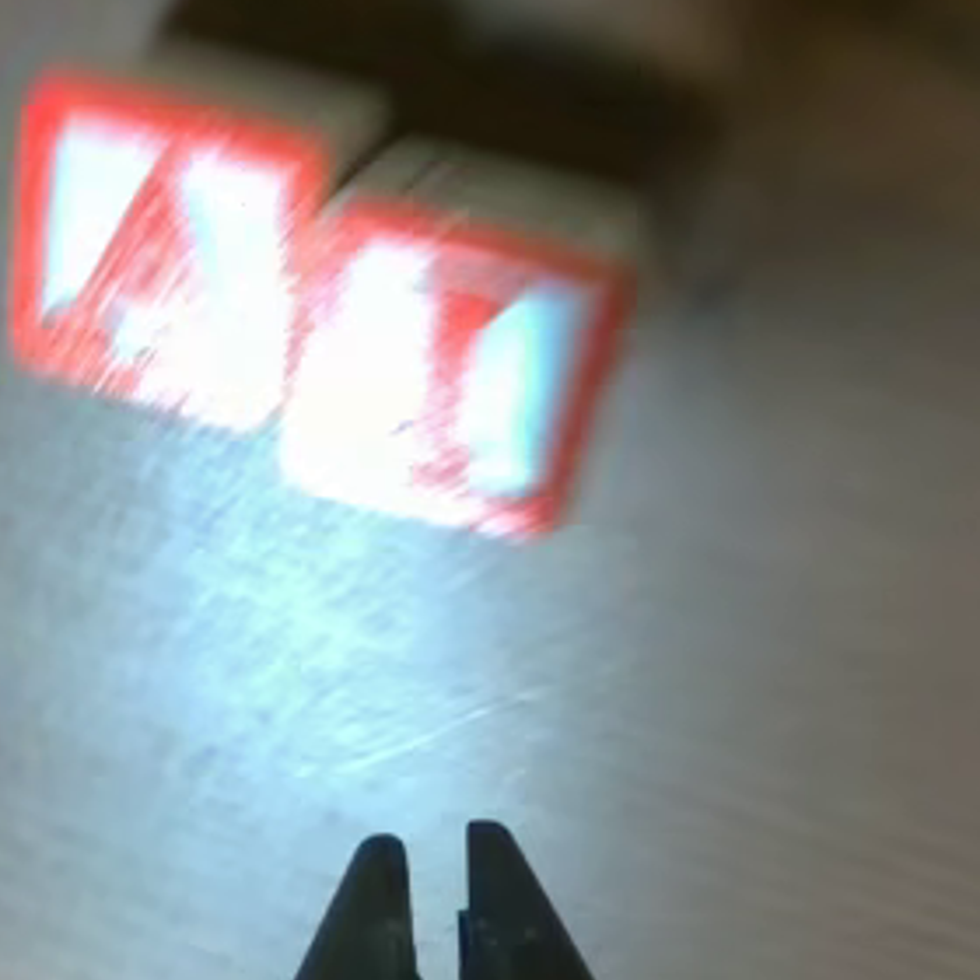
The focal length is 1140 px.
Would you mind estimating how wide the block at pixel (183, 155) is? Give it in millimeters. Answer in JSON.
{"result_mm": 29}
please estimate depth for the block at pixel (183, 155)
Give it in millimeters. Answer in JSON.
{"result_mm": 105}
